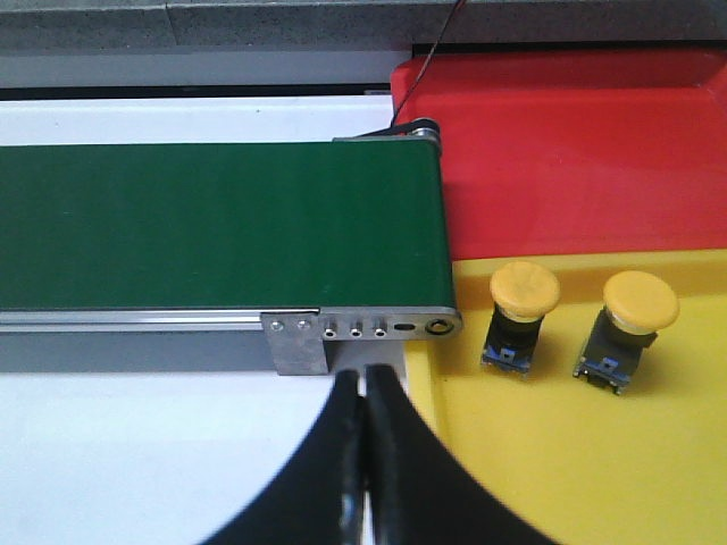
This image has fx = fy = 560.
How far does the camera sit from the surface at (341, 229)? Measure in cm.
35.2 cm from the camera.
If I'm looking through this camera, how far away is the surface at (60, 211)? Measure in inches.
Roughly 14.6 in from the viewpoint.
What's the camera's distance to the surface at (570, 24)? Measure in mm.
Roughly 496 mm.
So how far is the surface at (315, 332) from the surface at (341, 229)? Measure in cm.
Around 6.8 cm, point to point.
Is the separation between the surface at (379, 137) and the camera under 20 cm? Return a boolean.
false
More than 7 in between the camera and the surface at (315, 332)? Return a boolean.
true
